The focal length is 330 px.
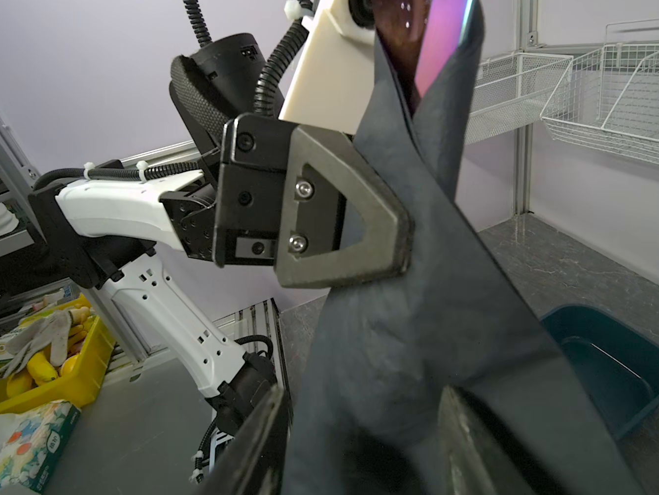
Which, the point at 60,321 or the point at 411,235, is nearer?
the point at 411,235

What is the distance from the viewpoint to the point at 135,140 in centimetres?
63.3

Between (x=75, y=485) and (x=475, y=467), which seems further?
(x=75, y=485)

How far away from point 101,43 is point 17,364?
0.606 metres

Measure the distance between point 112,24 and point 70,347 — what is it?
66.0cm

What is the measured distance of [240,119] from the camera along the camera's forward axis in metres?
0.138

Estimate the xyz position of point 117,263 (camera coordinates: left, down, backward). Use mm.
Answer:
(250, 15, -427)

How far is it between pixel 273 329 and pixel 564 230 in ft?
2.436

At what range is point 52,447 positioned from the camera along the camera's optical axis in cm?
64.3

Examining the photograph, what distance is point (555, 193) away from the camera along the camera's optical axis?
0.780 meters

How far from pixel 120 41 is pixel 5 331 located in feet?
3.046

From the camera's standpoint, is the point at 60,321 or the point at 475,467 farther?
the point at 60,321

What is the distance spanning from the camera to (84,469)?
2.039 feet

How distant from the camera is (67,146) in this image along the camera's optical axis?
61.4 centimetres

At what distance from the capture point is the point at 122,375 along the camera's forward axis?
2.552 feet

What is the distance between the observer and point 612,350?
490 millimetres

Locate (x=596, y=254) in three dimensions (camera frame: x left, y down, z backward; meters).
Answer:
(-0.585, 0.015, -0.675)
